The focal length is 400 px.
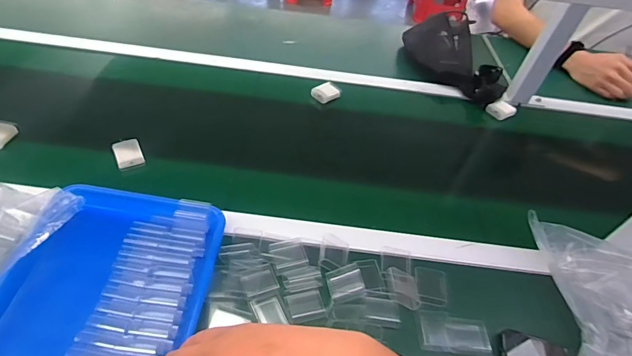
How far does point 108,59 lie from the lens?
81.3 cm

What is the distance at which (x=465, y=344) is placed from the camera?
1.694 ft

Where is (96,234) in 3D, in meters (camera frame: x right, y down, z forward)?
(-0.304, 0.078, 0.529)

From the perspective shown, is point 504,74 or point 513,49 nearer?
point 504,74

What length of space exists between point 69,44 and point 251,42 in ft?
1.63

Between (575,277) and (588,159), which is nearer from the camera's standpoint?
(575,277)

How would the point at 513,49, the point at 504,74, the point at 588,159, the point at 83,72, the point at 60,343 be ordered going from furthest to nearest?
the point at 588,159 → the point at 513,49 → the point at 504,74 → the point at 83,72 → the point at 60,343

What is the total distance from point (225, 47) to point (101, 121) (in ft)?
1.83

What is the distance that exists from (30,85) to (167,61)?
268 millimetres

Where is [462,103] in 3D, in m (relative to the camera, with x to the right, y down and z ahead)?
(0.325, -0.167, 0.912)

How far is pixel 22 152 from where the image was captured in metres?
0.61

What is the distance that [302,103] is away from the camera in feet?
2.69

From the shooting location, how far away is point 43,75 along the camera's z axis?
0.76m

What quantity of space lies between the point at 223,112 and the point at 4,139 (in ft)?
1.24

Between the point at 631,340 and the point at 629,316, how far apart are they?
1.02 inches

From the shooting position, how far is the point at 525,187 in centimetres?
181.1

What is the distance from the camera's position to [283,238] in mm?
572

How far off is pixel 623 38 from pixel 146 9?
4.795 ft

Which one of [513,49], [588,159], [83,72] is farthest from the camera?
[588,159]

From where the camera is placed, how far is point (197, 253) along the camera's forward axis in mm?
519

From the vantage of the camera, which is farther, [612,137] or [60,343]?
[612,137]

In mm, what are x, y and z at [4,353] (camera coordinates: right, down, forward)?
(-355, 200, 430)

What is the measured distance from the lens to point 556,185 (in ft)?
5.62
